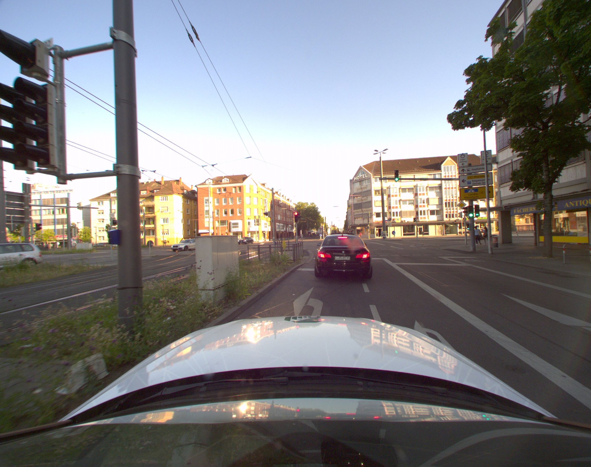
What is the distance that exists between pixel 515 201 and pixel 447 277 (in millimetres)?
17011

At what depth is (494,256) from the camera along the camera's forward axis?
12.1m

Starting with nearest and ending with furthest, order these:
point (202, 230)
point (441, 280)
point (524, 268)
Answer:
point (441, 280) < point (524, 268) < point (202, 230)

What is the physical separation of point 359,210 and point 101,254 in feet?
177

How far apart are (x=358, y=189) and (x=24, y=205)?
5905cm

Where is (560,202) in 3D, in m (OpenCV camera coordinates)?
(14.66, -1.67, 12.43)

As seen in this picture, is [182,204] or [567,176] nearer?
[567,176]

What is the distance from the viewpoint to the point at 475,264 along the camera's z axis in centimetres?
1017

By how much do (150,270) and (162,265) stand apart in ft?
5.47

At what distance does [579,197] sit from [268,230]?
2601 inches

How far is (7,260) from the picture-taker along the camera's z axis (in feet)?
34.4

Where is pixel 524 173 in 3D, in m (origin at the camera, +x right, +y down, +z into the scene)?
(12.63, -3.25, 12.39)

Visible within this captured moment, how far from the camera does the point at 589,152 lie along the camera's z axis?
12.3 meters

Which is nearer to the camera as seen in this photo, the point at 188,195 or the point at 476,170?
the point at 476,170

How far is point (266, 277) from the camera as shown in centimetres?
746

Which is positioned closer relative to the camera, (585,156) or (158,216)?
(585,156)

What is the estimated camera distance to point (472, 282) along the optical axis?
657cm

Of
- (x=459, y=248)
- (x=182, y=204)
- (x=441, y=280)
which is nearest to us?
(x=441, y=280)

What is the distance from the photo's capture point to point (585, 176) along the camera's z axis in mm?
12600

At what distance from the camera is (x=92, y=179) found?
3.16 m

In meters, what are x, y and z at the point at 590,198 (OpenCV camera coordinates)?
(14.39, -1.65, 10.93)

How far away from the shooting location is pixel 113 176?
3139mm

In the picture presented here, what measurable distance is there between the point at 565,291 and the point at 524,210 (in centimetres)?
1324
